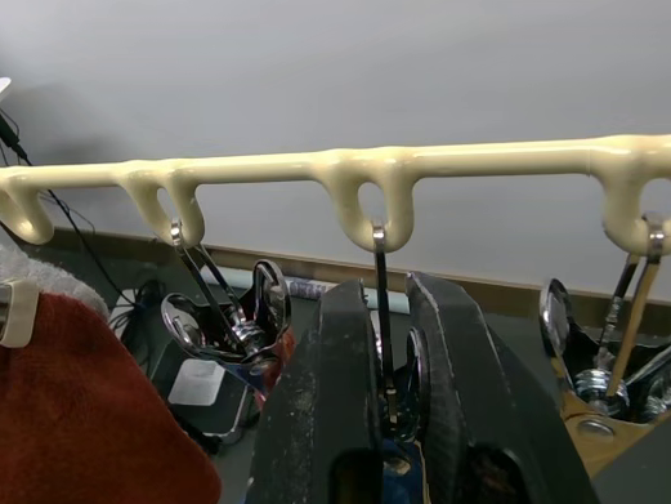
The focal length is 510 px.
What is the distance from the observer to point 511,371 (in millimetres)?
70

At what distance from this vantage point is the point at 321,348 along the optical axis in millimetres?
73

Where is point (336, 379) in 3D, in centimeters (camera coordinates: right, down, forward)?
(0.0, 1.7, 6.7)

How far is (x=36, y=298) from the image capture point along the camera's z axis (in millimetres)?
190

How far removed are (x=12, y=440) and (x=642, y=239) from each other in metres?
0.23

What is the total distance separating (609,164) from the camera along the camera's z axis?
0.11 metres

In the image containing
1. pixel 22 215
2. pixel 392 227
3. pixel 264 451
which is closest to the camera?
pixel 264 451

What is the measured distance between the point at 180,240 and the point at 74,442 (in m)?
0.11

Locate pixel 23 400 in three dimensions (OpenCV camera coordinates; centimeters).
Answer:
(-11.9, 5.6, 19.2)

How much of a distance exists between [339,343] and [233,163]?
0.09m

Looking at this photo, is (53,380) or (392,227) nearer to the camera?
(392,227)

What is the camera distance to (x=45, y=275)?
0.20m

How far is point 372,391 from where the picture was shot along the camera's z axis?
66 millimetres

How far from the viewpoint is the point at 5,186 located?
0.17m

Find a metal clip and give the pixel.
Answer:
(385, 375)

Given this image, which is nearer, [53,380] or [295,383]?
[295,383]

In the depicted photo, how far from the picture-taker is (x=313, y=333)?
0.255ft

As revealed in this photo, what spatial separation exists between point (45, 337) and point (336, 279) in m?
1.00
